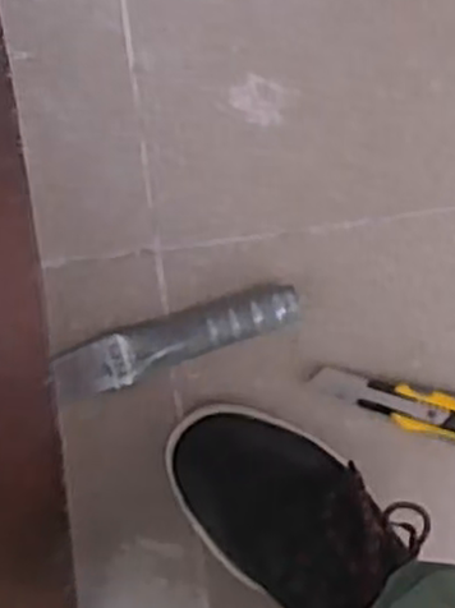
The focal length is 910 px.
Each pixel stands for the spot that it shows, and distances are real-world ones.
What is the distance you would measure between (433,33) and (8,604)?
1.532ft

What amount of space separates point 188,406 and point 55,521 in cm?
12.8

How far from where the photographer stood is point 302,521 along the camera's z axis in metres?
0.57

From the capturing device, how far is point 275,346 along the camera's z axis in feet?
2.06

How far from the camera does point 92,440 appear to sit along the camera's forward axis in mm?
621

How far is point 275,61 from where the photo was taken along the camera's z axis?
2.062 ft

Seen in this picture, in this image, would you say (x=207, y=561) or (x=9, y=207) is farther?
(x=207, y=561)

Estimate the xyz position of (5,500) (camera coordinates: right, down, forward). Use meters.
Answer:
(-0.125, 0.110, 0.522)

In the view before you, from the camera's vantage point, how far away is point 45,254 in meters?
0.61

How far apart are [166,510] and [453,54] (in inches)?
14.66

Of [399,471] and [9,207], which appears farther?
[399,471]

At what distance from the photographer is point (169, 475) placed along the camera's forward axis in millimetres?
609

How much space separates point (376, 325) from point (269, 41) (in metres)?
0.21

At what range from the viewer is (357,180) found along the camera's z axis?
63.2 cm

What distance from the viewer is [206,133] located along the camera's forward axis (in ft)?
2.05

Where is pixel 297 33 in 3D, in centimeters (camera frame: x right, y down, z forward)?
(4.9, -19.0, 62.8)

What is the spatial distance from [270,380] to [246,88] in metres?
0.20

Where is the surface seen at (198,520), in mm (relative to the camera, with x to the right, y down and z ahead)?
(-19, 141, 602)

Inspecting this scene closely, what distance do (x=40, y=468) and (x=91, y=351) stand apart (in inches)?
4.48

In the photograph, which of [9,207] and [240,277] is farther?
[240,277]

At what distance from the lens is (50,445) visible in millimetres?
525
